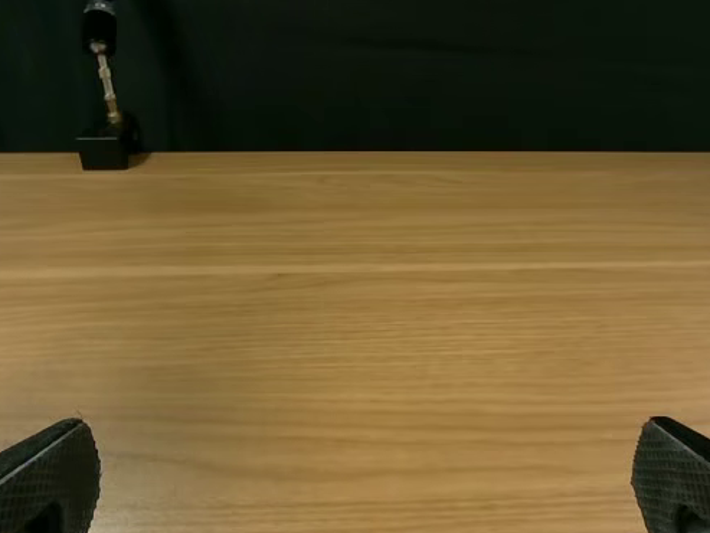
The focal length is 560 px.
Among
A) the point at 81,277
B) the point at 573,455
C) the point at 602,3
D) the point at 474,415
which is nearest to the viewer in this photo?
the point at 573,455

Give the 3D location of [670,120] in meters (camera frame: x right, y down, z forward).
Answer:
(0.396, -0.184, 0.686)

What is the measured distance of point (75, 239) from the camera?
0.454 m

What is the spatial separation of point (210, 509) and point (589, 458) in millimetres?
184

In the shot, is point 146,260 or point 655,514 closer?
point 655,514

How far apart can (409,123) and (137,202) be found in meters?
0.348

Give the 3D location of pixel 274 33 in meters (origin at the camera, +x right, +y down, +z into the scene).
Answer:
(-0.094, -0.273, 0.646)

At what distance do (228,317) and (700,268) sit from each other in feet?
1.162

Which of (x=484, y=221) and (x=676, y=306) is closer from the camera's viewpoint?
(x=676, y=306)

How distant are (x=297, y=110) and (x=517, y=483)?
0.539 meters

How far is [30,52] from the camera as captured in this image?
24.75 inches

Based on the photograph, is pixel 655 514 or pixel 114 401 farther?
pixel 114 401

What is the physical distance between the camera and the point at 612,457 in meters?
0.281

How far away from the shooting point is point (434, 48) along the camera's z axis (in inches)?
25.57

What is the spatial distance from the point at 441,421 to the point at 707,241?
31.1 cm

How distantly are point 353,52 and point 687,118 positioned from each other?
42.5cm

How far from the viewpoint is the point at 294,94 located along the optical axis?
68.1cm

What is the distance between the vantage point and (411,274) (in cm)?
41.6

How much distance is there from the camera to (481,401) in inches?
12.28

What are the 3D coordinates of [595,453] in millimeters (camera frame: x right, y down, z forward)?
(121, 94, 282)

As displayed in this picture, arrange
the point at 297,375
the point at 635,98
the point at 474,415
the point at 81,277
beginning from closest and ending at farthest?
1. the point at 474,415
2. the point at 297,375
3. the point at 81,277
4. the point at 635,98

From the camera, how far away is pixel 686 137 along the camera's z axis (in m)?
0.696

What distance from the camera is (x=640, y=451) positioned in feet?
0.307
